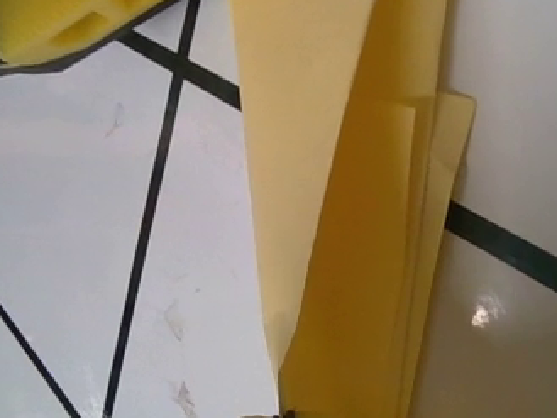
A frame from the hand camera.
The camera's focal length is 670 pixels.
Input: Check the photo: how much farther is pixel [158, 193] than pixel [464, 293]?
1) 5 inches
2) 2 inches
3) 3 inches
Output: 2)
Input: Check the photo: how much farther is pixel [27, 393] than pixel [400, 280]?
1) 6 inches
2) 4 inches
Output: 2)
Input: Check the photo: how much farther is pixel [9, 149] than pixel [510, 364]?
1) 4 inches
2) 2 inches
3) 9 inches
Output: 1)
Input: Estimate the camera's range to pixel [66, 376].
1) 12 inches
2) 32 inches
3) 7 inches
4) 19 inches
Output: 3)
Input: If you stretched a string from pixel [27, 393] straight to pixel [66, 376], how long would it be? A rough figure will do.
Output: 1 inch
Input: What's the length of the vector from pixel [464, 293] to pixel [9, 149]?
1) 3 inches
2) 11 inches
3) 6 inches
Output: 3)
